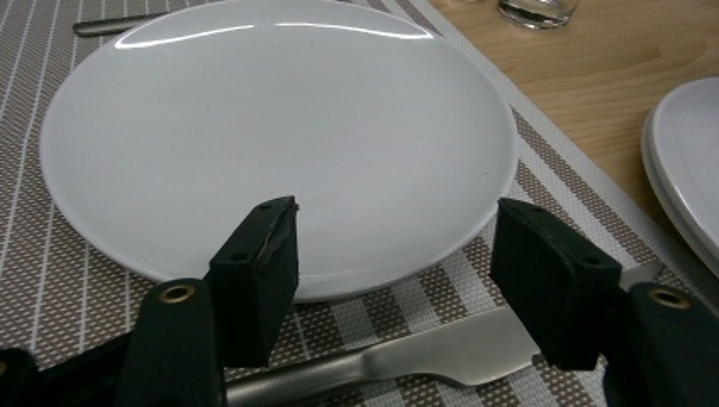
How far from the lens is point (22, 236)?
15.4 cm

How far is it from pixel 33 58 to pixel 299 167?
0.605ft

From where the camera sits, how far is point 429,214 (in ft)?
0.559

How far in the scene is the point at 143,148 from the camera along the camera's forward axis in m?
0.170

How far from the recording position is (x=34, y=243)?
152 millimetres

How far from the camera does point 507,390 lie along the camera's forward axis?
0.129m

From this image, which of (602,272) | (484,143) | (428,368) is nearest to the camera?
(602,272)

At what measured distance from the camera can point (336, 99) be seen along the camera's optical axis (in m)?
0.233

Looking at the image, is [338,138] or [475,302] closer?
[475,302]

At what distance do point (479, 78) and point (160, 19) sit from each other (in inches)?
7.60

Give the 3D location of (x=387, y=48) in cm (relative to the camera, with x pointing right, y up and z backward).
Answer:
(1.8, 10.4, -24.7)

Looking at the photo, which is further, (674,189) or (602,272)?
(674,189)

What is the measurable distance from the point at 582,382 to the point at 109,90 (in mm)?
241

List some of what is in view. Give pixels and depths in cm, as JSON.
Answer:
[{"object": "white plate", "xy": [272, 128], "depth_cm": 21.8}, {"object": "silver knife", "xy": [424, 356], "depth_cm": 12.9}]

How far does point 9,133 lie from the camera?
0.616 feet

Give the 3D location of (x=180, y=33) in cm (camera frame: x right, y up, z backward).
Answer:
(-11.2, 10.6, -22.7)

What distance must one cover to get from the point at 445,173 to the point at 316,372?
11.4 cm

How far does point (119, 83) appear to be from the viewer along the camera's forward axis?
184 mm
